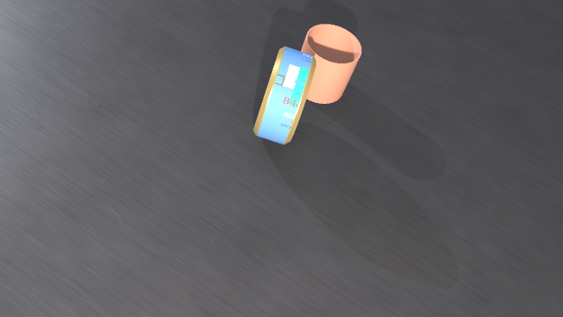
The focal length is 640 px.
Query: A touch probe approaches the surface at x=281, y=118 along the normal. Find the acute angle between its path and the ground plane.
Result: 17 deg
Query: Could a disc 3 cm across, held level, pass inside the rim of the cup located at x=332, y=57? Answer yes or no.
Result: yes
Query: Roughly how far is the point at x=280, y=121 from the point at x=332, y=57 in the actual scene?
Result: 15 cm
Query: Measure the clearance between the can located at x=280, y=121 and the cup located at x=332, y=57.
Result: 1 cm
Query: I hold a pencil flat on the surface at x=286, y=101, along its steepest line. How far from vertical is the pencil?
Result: 39 deg
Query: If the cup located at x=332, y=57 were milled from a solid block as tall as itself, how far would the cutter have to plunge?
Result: 5 cm
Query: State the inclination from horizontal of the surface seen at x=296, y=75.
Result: 18 deg
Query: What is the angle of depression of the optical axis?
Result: 49 deg
